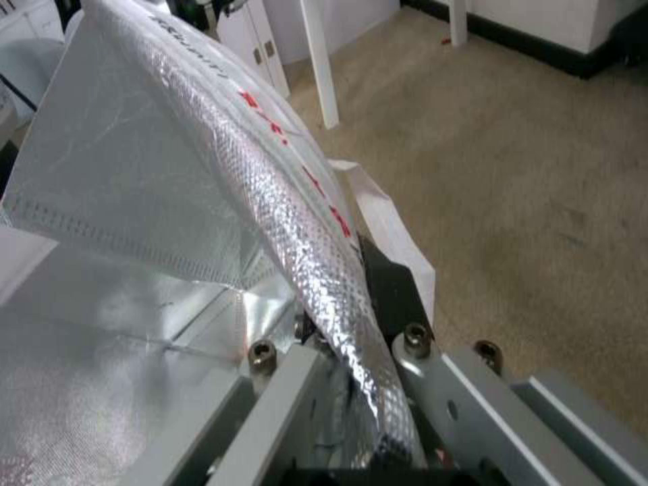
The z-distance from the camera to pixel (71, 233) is 19 cm.
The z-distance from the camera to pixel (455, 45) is 116 cm.
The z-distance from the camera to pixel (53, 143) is 18 cm.
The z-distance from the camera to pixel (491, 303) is 62 cm.
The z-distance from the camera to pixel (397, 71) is 119 cm.
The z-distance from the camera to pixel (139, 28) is 14 cm.
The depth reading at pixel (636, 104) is 76 cm.
